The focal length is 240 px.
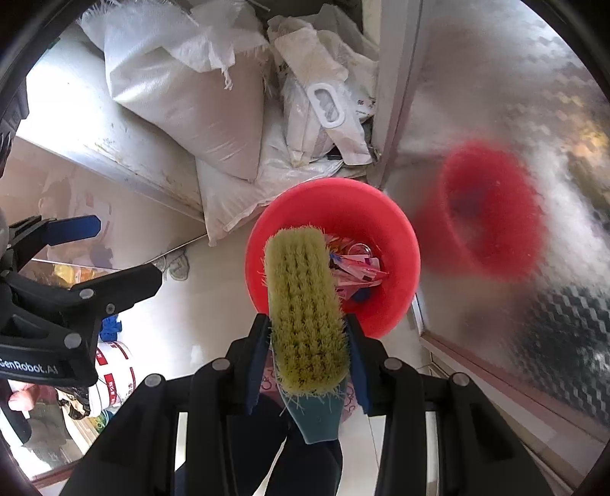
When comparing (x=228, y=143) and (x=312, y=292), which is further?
(x=228, y=143)

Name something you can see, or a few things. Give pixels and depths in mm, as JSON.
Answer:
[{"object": "red bin", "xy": [396, 236], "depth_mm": 312}]

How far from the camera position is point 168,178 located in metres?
0.326

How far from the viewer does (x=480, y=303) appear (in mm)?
186

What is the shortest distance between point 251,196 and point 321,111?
0.665 ft

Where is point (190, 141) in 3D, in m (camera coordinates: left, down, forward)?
(0.180, -0.182, 0.293)

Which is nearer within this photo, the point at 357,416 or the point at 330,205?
the point at 330,205

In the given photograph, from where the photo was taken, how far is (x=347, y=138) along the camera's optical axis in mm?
328

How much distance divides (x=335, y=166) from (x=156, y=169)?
31.2 cm

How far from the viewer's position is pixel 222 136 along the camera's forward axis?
0.987ft

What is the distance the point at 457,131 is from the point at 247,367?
20.8cm

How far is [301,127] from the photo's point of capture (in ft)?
1.109

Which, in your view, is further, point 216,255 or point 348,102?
point 216,255

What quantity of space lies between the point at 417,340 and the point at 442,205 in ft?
1.165

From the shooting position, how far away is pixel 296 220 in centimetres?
35.0

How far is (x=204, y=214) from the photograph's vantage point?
0.427 m

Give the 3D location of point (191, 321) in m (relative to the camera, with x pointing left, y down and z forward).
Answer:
(0.325, 0.172, 0.580)

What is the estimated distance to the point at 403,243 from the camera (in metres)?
0.295
